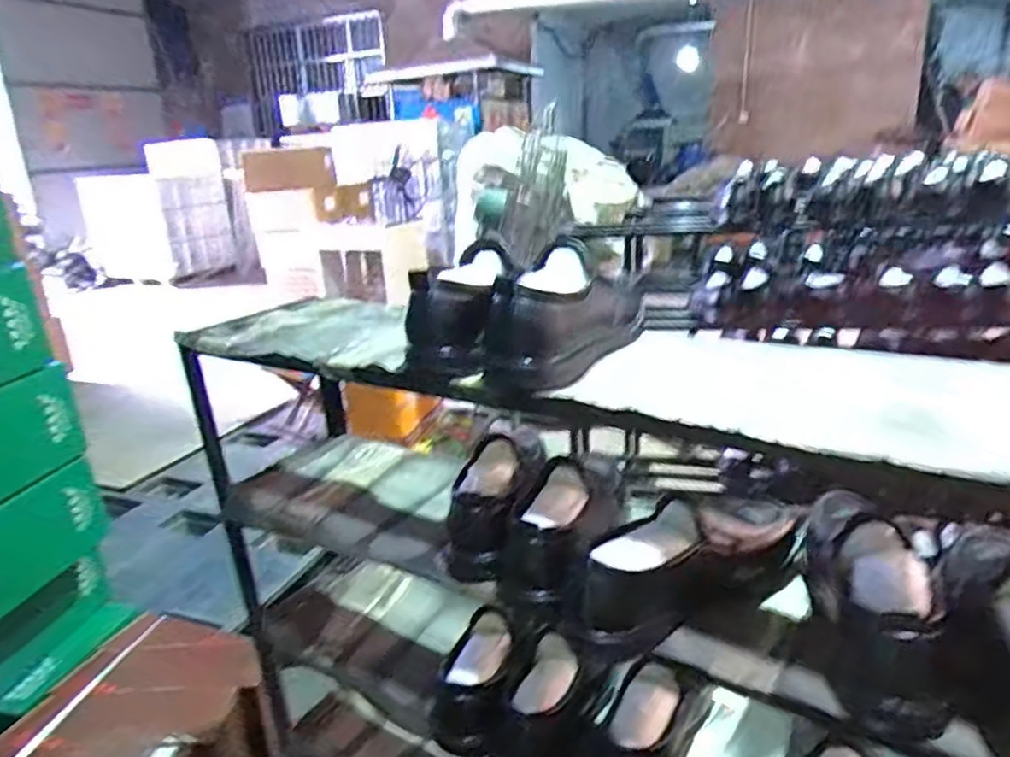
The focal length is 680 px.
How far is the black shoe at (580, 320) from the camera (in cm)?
66.6
